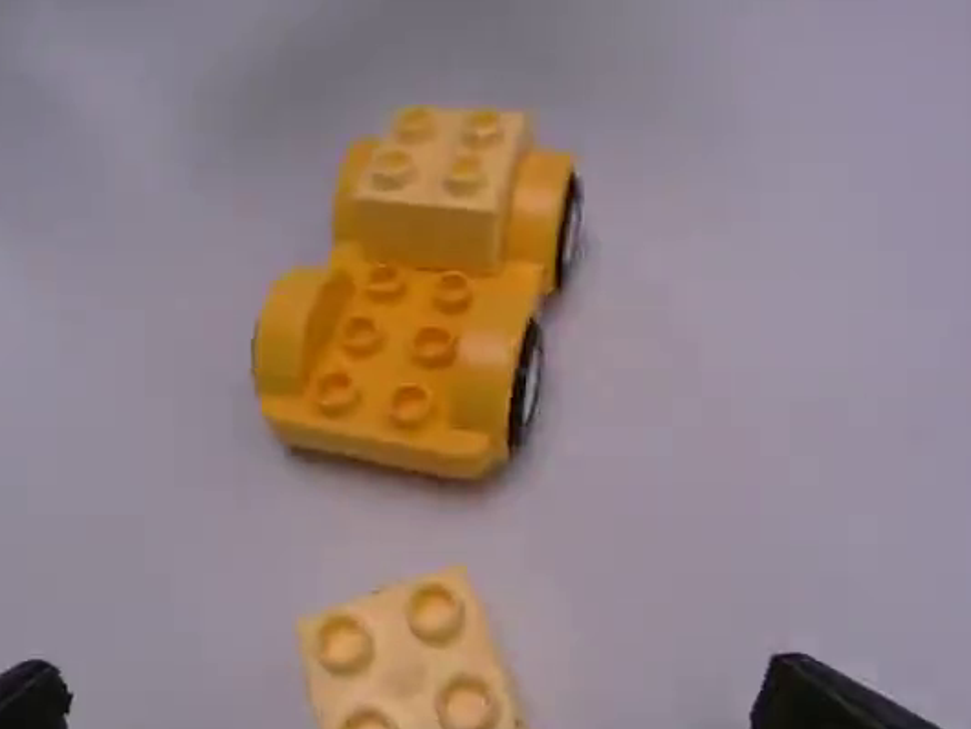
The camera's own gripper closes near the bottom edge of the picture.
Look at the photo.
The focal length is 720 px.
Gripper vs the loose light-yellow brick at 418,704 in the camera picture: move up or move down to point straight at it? Down
